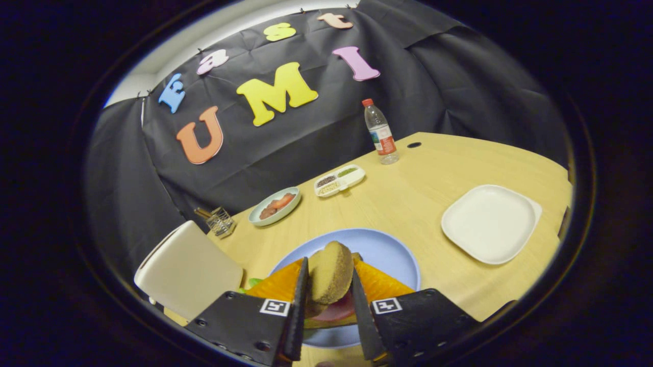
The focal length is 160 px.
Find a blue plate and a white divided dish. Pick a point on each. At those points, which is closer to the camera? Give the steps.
Blue plate: pixel (386, 254), depth ~ 18.7 cm
White divided dish: pixel (352, 179), depth ~ 48.2 cm
Comparison: 18.7 < 48.2
Closer: blue plate
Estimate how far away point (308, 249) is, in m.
0.247
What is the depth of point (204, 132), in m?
0.656
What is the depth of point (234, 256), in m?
0.347
